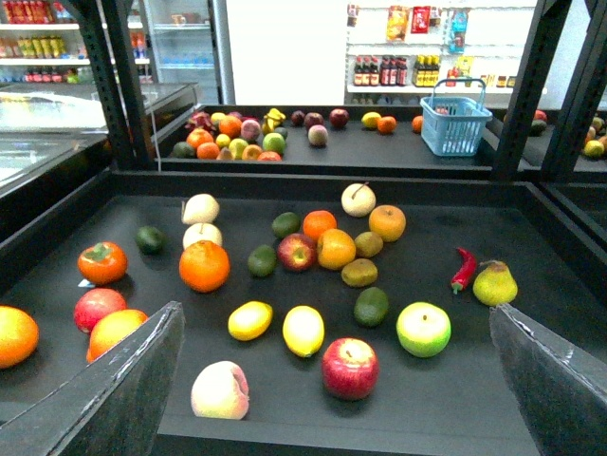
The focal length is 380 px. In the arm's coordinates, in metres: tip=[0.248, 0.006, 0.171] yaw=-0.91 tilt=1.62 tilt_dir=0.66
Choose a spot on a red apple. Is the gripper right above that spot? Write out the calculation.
Red apple: at (351, 365)
Spot straight below the gripper: below the image
Offset right in the image: about 0.047 m
Offset up in the image: about 0.297 m
Image right, in the arm's axes = (cos(yaw), sin(yaw)) = (cos(-0.91), sin(-0.91)) = (0.614, -0.790)
Image up, in the arm's axes = (-sin(yaw), cos(yaw)) = (0.790, 0.614)
Move = offset right * image right + offset up * image up = 0.047 * (0.614, -0.790) + 0.297 * (0.790, 0.614) = (0.263, 0.145) m
New position = tip + move = (0.248, 0.006) + (0.263, 0.145) = (0.511, 0.151) m
Distance to move = sqrt(0.263^2 + 0.145^2) = 0.300 m
Lined up (within 0.02 m)? 0.300 >= 0.02, so no
